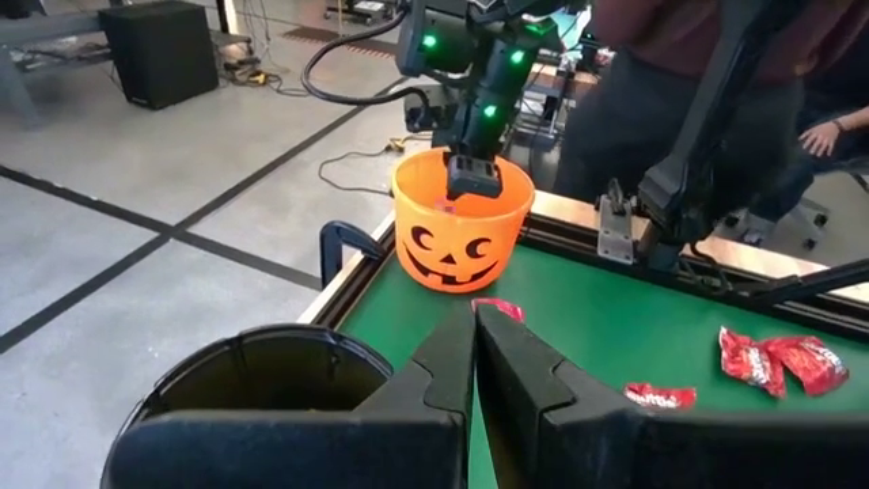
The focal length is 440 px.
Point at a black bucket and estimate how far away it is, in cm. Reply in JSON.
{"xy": [291, 367], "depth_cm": 34.7}
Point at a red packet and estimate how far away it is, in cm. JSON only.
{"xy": [750, 364], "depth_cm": 50.9}
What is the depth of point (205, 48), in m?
3.17
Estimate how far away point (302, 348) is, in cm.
33.9
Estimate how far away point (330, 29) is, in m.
4.97
